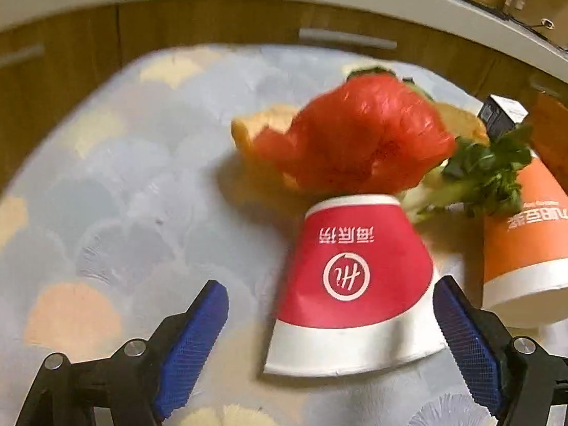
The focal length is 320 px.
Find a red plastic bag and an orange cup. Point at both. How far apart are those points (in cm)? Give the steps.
Red plastic bag: at (363, 138), depth ≈ 12.3 cm
Orange cup: at (541, 240), depth ≈ 15.0 cm
Difference in the image plane ≈ 11.8 cm
Depth difference = 15.0 − 12.3 = 2.7 cm
Total distance = √(difference in the image plane² + depth difference²) = √(11.8² + 2.7²) = 12.1 cm
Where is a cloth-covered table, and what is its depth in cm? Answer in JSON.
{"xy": [102, 220], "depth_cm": 14.2}
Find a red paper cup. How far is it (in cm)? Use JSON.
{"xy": [354, 288], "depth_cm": 12.7}
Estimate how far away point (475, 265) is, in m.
0.193
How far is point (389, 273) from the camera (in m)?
0.130
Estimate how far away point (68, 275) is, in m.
0.117
